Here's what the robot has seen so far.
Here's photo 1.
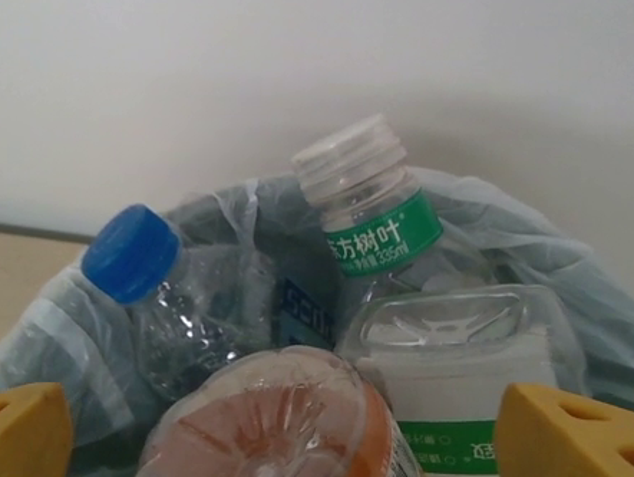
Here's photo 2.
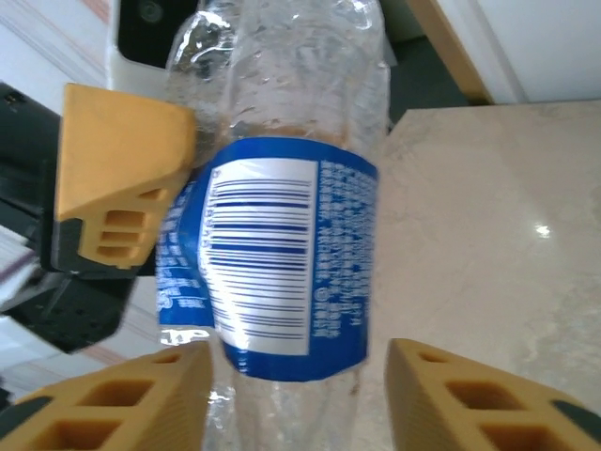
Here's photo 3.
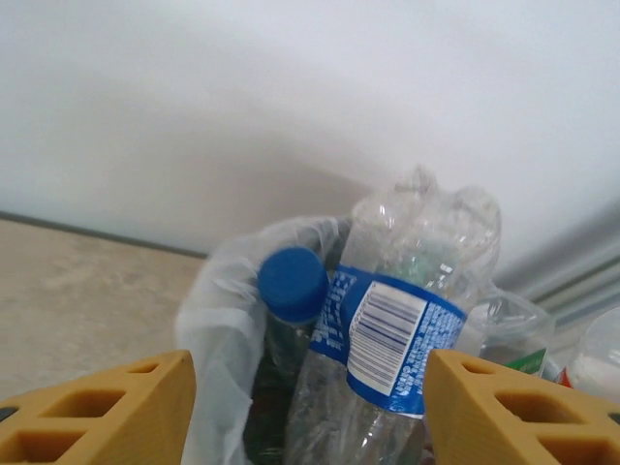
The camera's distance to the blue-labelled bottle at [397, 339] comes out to 14 cm.
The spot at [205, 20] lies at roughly 28 cm from the camera.
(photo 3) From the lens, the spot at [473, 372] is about 8 cm away.
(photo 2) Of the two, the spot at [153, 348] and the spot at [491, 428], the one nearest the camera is the spot at [491, 428].
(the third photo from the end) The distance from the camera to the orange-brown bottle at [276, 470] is 10 cm.
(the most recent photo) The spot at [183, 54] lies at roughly 30 cm from the camera.
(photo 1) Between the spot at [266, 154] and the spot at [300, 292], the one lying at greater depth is the spot at [266, 154].
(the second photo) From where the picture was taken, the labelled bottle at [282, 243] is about 7 cm away.
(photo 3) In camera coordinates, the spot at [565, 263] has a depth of 52 cm.
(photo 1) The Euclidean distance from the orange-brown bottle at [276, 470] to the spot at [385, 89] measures 31 cm.
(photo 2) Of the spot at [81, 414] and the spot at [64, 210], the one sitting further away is the spot at [64, 210].
